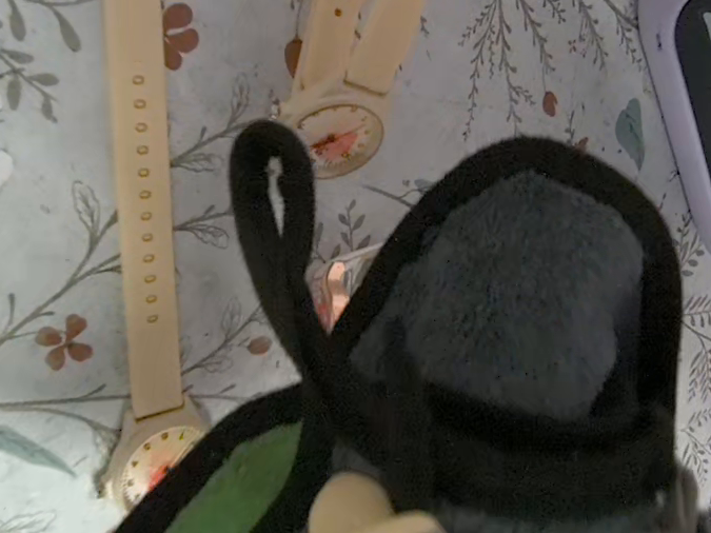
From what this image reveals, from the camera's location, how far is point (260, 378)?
0.224 m

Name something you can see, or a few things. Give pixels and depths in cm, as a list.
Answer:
- cloth [532, 304]: 12.7 cm

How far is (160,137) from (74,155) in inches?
0.82

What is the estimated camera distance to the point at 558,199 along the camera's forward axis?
0.450 ft

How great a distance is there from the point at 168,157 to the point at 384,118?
0.058 m

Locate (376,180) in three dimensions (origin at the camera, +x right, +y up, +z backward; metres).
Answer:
(0.007, 0.026, -0.227)

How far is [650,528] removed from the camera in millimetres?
105

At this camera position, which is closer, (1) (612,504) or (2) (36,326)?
(1) (612,504)

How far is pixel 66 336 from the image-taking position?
18.7 centimetres

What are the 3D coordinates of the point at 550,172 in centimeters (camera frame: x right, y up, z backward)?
(3.9, 1.8, -14.1)

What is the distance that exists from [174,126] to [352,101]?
4.7 centimetres

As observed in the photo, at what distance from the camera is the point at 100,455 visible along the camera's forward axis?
0.659 ft

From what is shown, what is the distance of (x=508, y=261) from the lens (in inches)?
5.16

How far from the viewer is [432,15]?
0.726 feet

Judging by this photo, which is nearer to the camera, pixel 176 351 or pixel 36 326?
pixel 36 326

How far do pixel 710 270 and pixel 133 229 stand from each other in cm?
30.2

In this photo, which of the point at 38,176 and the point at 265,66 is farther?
the point at 265,66

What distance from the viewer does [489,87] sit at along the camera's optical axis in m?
0.244
